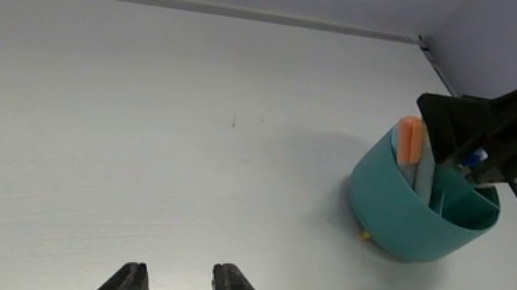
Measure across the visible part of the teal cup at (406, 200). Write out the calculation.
Real span ~ 14.1 cm
Edges: (354, 171), (474, 239)
Span in pixels = sqrt((474 - 354)**2 + (239 - 171)**2) = 138 px
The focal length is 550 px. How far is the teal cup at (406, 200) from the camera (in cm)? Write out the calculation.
Depth = focal length * real span / span in pixels = 550 * 14.1 / 138 = 56.2 cm
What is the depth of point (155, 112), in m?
0.582
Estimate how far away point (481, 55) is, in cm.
90.2
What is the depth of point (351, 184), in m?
0.618
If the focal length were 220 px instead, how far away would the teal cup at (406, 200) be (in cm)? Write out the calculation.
Depth = focal length * real span / span in pixels = 220 * 14.1 / 138 = 22.5 cm
